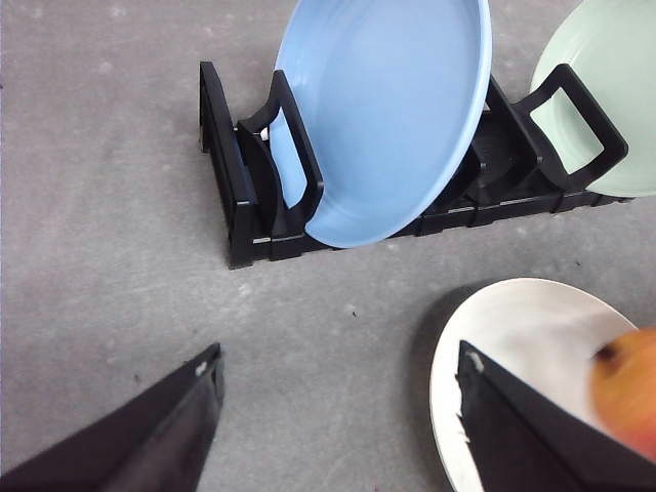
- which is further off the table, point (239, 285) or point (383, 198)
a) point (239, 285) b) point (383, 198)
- b) point (383, 198)
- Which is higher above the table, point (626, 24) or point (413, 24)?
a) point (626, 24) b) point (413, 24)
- b) point (413, 24)
